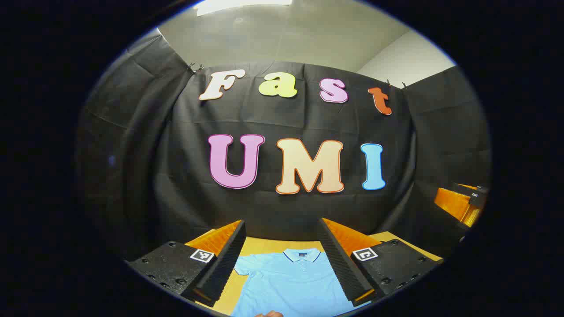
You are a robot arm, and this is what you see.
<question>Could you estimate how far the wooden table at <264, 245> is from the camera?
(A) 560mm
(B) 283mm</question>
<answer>(A) 560mm</answer>
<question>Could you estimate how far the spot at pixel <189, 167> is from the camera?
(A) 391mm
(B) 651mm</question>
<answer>(B) 651mm</answer>
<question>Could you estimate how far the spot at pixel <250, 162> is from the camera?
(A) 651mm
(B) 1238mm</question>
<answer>(A) 651mm</answer>
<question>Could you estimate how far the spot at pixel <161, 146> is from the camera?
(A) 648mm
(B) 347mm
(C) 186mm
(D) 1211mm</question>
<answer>(A) 648mm</answer>
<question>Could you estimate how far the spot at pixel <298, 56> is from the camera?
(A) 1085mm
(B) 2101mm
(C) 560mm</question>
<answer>(A) 1085mm</answer>
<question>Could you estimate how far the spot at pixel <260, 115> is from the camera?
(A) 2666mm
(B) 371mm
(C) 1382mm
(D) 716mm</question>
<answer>(D) 716mm</answer>
